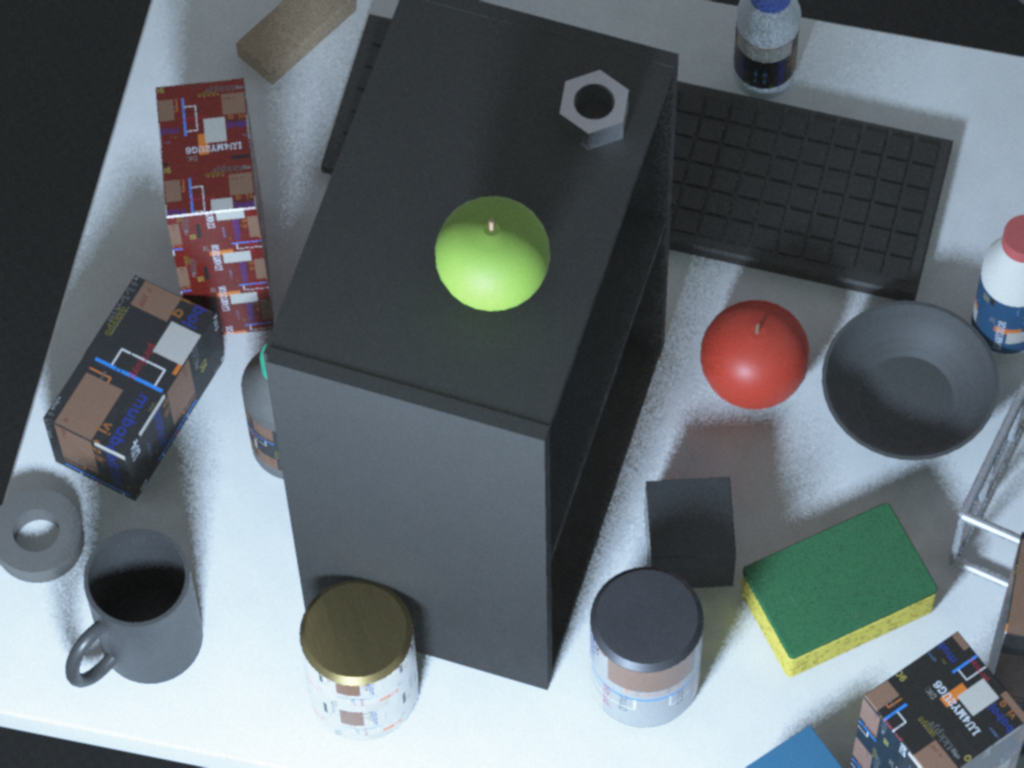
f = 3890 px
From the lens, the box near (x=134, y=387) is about 2.64 m away.
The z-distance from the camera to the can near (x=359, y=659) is 2.51 m.
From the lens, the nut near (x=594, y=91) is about 2.34 m away.
